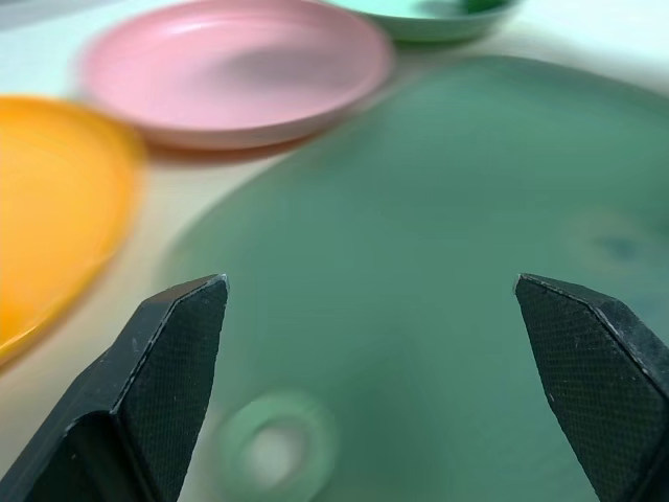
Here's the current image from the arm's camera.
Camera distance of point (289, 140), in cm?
23.9 cm
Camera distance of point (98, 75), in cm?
26.8 cm
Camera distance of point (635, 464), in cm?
6.2 cm
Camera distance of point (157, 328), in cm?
6.8 cm
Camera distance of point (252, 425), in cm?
13.2 cm
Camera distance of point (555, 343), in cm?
8.3 cm
